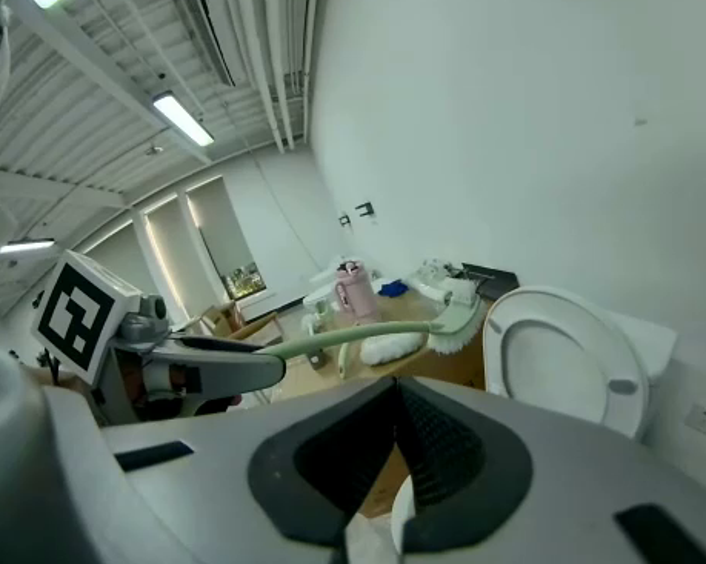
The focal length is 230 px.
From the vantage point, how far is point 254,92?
7.643ft

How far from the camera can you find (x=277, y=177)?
3.73m

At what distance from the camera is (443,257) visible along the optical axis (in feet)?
3.35

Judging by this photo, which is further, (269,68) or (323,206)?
(323,206)

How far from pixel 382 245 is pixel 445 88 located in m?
1.39

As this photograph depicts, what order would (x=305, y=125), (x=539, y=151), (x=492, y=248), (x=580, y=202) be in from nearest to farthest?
1. (x=580, y=202)
2. (x=539, y=151)
3. (x=492, y=248)
4. (x=305, y=125)

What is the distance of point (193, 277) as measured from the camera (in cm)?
386.7

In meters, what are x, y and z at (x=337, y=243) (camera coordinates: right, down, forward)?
(-0.269, -0.651, 3.933)

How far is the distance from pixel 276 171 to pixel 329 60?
2657 mm

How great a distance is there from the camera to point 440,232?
37.89 inches

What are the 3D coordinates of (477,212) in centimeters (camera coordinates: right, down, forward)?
(41.0, -23.0, 67.7)

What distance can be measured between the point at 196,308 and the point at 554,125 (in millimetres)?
4967

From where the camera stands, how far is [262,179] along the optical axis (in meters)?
3.71

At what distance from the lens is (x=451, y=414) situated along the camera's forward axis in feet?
0.23

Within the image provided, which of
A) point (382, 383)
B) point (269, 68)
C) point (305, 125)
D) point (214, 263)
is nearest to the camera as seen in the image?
point (382, 383)

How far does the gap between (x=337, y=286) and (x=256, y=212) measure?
3.66 metres

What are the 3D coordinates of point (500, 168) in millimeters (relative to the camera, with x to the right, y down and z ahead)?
(396, -311, 508)

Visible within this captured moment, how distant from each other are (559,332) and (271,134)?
4.50m

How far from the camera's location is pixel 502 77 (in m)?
0.36

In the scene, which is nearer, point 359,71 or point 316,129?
point 359,71

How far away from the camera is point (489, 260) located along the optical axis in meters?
0.71

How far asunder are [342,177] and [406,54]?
1769 mm
